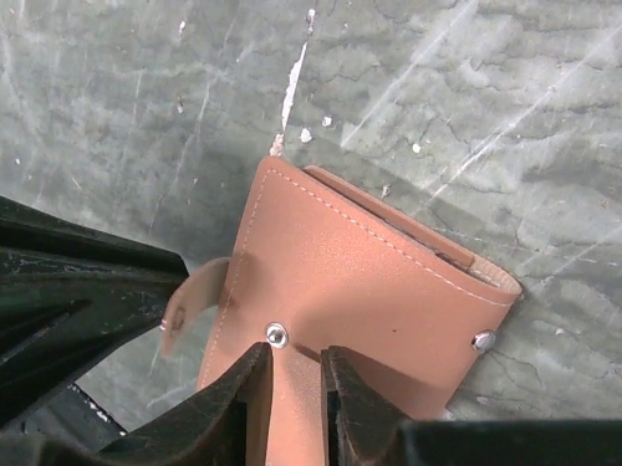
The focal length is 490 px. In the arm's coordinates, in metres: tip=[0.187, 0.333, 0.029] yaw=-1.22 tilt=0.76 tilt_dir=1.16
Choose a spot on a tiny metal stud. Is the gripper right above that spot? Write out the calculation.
Tiny metal stud: pixel (276, 334)
Where the gripper would land: (309, 346)
Gap right in the image: about -0.013 m
Gap up in the image: about 0.000 m
Image right, in the arm's axes = (cos(yaw), sin(yaw)) = (cos(-1.22), sin(-1.22)) = (0.344, -0.939)
Image up, in the arm's axes = (-sin(yaw), cos(yaw)) = (0.939, 0.344)
Move = gap right * image right + gap up * image up = -0.013 * (0.344, -0.939) + 0.000 * (0.939, 0.344) = (-0.004, 0.012) m
Goal = tip + move = (0.187, 0.333) + (-0.004, 0.012) = (0.183, 0.345) m
Distance to move = sqrt((-0.004)^2 + 0.012^2) = 0.013 m
Lined up (within 0.02 m)? 0.013 < 0.02, so yes
